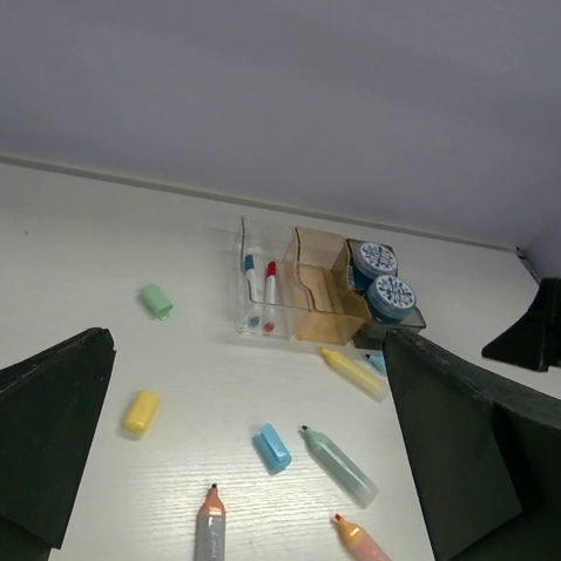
lateral correction for the pen at 210,520: left
tool tip to the pen at 210,520 along axis (cm): 1.2
